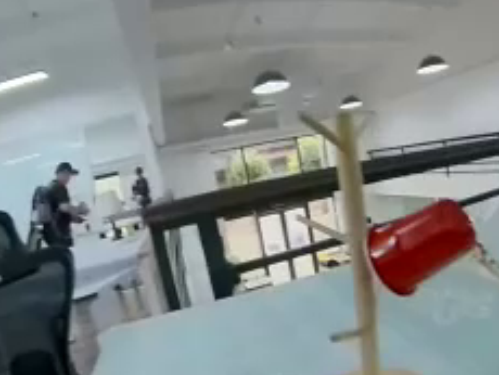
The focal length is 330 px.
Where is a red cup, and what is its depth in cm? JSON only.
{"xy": [419, 243], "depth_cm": 25.6}
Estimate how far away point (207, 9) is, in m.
4.249
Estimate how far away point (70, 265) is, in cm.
80.9
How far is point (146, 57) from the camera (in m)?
2.710
